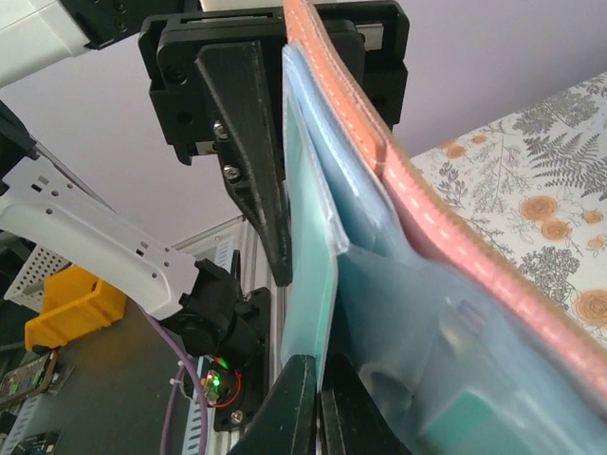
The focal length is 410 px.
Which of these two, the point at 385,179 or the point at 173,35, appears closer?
the point at 385,179

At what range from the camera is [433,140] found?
691 mm

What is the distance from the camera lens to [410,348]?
7.7 centimetres

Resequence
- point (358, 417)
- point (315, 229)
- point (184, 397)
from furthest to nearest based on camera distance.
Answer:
point (184, 397) > point (315, 229) > point (358, 417)

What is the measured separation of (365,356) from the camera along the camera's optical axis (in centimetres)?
9.1

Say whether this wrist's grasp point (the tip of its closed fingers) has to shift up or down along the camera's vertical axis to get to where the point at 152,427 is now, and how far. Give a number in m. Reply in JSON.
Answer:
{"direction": "down", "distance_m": 0.229}

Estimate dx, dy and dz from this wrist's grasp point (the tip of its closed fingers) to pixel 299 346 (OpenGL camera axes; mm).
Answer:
(-6, 7, 0)

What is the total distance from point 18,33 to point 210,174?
495 mm

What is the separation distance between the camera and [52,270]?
96.6 centimetres

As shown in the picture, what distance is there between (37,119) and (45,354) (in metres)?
0.42

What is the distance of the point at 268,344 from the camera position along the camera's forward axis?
52.9cm

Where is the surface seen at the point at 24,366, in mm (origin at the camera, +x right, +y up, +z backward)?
(-519, -258, -763)

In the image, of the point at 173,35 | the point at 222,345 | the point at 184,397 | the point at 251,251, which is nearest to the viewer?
the point at 173,35

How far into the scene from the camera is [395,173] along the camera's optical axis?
72 mm

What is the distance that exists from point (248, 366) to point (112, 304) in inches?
13.94

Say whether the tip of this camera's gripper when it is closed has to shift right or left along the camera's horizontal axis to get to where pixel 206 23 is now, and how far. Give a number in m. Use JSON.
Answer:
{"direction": "left", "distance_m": 0.039}

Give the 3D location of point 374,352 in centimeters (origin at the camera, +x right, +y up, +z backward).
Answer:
(1.5, -2.7, -8.8)

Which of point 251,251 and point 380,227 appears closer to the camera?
point 380,227

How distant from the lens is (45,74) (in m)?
0.61

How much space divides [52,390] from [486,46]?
0.89 m

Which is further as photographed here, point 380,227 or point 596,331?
point 596,331

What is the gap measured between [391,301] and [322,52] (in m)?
0.05

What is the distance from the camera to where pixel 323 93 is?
3.20 inches

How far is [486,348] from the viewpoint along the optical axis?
6.2 cm

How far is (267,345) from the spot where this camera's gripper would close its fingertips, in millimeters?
453

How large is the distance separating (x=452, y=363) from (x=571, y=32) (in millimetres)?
706

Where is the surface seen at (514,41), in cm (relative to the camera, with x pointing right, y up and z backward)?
(31.2, 27.6, -59.0)
